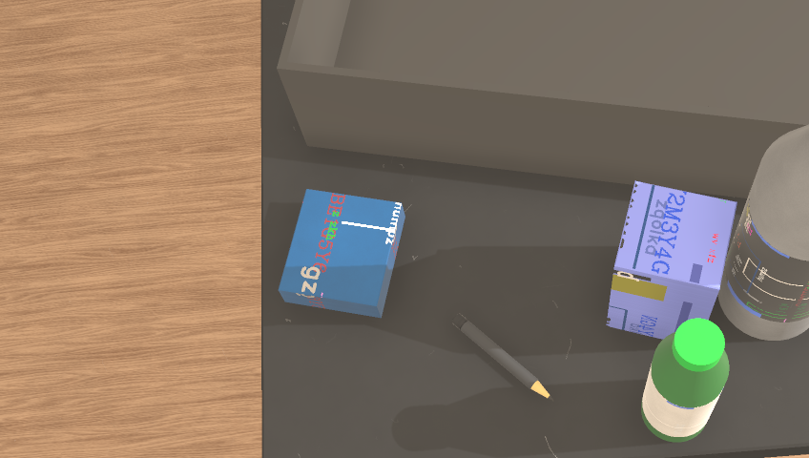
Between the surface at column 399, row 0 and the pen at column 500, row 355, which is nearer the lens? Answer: The pen at column 500, row 355.
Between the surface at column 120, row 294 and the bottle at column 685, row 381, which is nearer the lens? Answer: The bottle at column 685, row 381.
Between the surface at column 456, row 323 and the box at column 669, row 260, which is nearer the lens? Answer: The box at column 669, row 260.
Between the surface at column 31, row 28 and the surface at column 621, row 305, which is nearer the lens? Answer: The surface at column 621, row 305.
